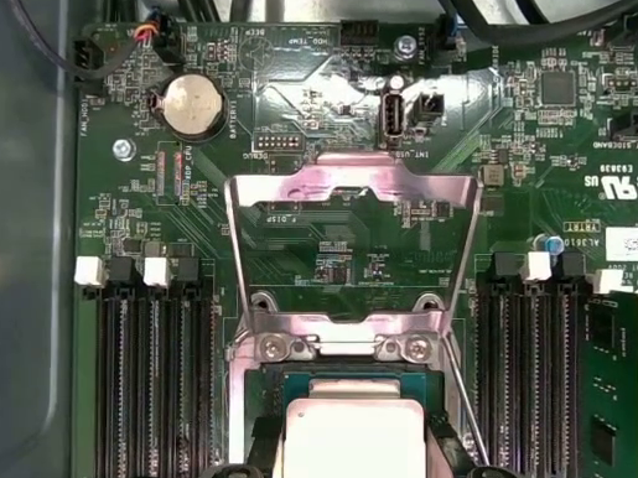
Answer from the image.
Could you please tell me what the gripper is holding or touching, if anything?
The dark gripper fingers appear to be on either side of a shiny, pale, flat piece with rounded corners.
Please give distance of the spot seen at (353, 180) from the chip seen at (353, 458). Roughly is fine.
Somewhere around 9 centimeters.
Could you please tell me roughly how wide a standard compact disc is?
About 12 centimetres across
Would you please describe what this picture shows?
It shows a green computer circuit board seen from above, with a raised metal frame in the middle, banks of long black slots on both sides, and a shiny pale piece at the bottom edge.
